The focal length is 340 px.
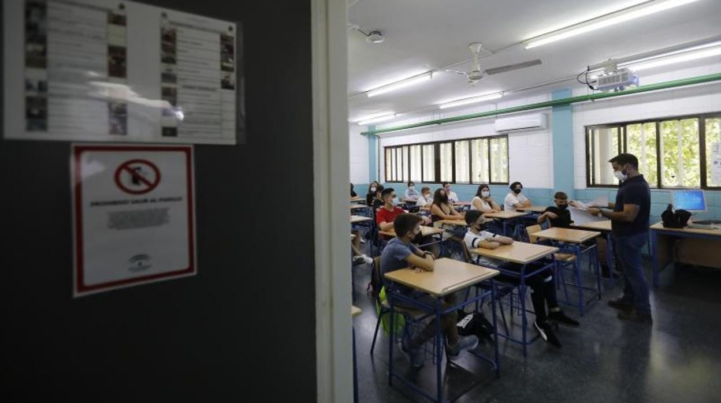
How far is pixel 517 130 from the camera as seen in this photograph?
7.35 meters

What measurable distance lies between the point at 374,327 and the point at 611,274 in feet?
10.9

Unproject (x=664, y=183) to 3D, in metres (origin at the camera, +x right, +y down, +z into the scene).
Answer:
(4.94, -0.29, 5.59)

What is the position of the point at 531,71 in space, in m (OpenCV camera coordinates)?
(2.70, -2.06, 5.43)

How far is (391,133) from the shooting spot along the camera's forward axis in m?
10.6

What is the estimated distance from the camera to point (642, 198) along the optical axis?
326cm

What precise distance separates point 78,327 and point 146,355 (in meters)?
0.12

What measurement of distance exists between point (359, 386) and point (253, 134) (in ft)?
7.32

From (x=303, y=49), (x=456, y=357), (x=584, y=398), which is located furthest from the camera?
(x=456, y=357)

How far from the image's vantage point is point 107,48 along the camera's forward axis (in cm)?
58

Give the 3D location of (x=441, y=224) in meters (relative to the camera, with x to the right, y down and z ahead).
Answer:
(1.25, 0.35, 5.31)

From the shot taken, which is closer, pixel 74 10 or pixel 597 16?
pixel 74 10

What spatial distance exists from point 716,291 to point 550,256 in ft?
7.74

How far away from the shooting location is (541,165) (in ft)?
23.2

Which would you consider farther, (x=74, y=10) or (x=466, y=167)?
(x=466, y=167)

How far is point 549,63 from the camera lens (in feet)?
16.5

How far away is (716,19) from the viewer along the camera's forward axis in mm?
3721

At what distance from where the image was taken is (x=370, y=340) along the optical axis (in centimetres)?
307

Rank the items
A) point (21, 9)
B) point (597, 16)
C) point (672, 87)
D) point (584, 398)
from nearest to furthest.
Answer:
point (21, 9) → point (584, 398) → point (597, 16) → point (672, 87)

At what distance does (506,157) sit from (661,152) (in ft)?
8.90

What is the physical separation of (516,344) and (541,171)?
17.0ft

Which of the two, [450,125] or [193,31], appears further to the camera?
[450,125]

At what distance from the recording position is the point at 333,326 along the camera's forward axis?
0.85 meters
